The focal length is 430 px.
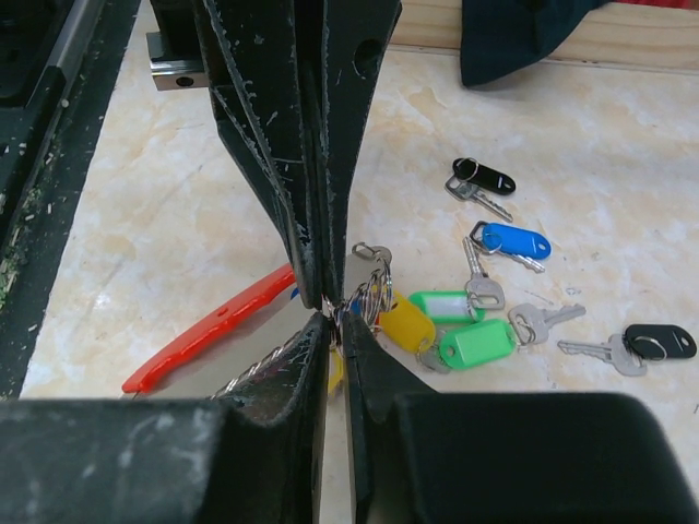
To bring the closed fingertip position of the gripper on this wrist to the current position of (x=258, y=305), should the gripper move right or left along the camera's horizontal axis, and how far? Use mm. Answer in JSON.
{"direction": "left", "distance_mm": 43}

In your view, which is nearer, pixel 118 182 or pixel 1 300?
pixel 1 300

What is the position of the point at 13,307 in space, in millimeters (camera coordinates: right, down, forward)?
(-191, 24, 240)

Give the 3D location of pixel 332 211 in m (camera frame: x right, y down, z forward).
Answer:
(-0.005, -0.016, 0.128)

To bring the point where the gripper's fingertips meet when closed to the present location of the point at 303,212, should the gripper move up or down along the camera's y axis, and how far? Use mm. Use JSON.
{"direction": "up", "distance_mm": 36}

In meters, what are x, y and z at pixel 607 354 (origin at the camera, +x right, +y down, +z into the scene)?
(0.154, 0.053, 0.253)

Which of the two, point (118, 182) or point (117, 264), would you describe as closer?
point (117, 264)

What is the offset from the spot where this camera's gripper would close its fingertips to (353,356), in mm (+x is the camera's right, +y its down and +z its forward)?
(5, 2, -46)

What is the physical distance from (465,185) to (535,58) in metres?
0.14

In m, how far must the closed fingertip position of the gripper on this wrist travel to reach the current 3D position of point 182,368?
0.11

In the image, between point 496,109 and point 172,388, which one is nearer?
point 172,388

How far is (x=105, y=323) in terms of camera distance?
0.745 feet

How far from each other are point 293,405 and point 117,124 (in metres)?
0.30

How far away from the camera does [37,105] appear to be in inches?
11.68

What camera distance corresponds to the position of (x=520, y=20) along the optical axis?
1.154ft

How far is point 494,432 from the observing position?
1.28 inches

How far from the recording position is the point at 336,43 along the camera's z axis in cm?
10.2

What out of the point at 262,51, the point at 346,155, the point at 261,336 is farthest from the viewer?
the point at 261,336

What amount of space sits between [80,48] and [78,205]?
17.6cm

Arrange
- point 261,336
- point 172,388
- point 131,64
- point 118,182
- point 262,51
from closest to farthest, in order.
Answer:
point 262,51
point 172,388
point 261,336
point 118,182
point 131,64

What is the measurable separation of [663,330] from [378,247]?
0.607 ft

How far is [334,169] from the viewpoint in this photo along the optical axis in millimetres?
121

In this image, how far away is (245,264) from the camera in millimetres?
255

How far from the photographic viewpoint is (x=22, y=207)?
271 mm

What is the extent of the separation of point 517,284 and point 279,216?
17.9cm

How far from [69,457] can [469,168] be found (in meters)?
0.31

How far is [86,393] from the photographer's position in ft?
0.68
